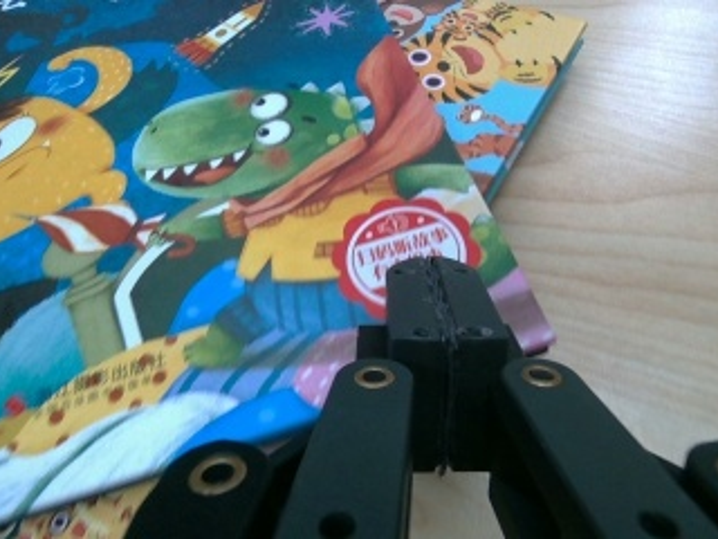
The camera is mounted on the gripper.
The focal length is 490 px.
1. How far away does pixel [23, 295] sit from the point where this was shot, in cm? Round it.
~14 centimeters.
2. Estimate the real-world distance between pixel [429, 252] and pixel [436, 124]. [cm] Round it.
~6 centimeters.
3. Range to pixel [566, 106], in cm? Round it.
~18 centimeters.
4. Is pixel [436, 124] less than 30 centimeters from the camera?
Yep.
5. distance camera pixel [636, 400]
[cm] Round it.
~12 centimeters.
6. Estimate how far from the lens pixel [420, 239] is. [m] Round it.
~0.12 meters.
